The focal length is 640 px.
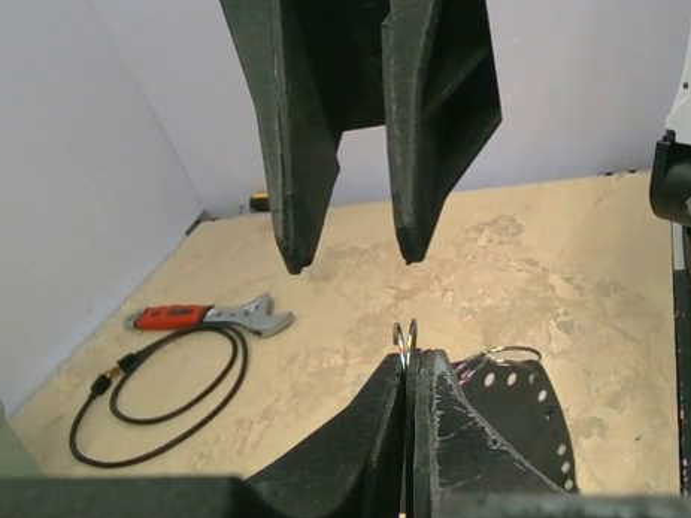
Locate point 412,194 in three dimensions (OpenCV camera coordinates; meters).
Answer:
(0.017, -0.016, 0.158)

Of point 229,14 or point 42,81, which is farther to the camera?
point 42,81

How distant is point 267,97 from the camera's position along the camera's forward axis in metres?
0.170

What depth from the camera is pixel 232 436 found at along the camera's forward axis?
2.020ft

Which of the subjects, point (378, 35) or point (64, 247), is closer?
point (378, 35)

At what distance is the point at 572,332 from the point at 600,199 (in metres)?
0.229

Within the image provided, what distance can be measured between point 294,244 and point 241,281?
70.6cm

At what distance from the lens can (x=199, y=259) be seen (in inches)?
37.81

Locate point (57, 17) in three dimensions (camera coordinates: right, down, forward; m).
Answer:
(-0.376, -0.320, 0.914)

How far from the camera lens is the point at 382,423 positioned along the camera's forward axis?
10.0 cm

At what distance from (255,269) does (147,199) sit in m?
0.257

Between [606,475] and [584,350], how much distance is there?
0.129 m

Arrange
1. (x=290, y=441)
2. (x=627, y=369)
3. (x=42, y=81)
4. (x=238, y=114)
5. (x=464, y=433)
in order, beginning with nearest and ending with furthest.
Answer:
(x=464, y=433) → (x=627, y=369) → (x=290, y=441) → (x=42, y=81) → (x=238, y=114)

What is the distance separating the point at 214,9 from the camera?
893mm

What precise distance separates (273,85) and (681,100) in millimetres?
389

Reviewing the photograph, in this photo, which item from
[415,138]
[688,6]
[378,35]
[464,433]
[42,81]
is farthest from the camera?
[42,81]

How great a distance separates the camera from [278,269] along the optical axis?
2.782 feet

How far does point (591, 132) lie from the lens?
781 mm

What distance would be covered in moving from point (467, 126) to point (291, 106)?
0.182 feet

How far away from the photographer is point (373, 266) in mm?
770

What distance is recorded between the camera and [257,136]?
0.999 m

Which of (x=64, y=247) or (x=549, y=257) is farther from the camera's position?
(x=64, y=247)

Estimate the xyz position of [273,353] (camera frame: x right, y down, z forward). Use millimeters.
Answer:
(-73, 99, 699)
